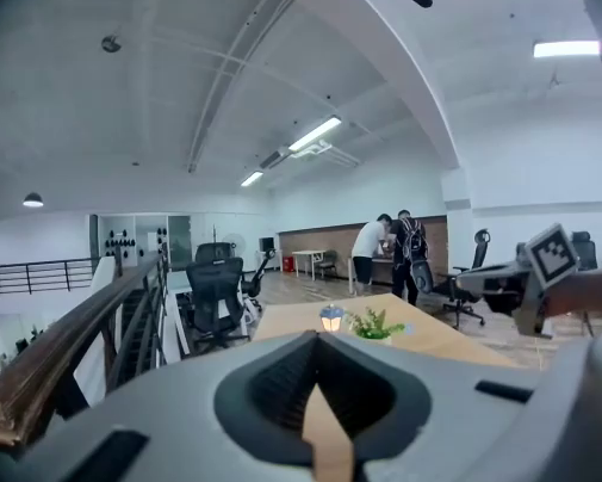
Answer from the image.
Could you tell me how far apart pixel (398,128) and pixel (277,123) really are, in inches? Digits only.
93.4
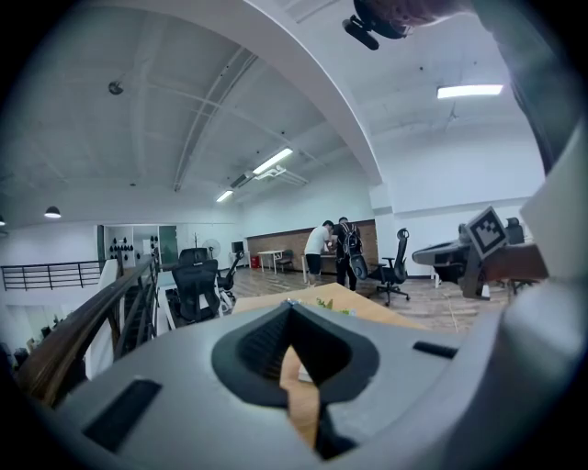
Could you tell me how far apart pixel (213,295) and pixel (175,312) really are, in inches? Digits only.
20.8
